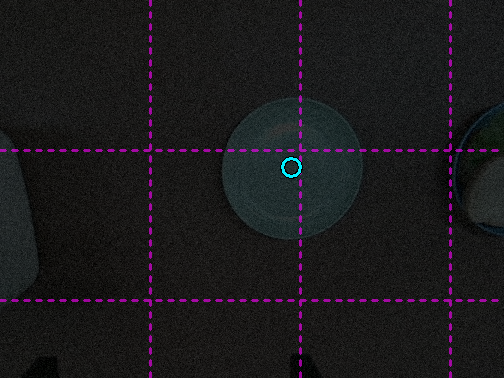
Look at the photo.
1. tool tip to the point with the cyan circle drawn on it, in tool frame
About 14.0 centimeters to the right, 9.6 centimeters up and 41.3 centimeters forward.
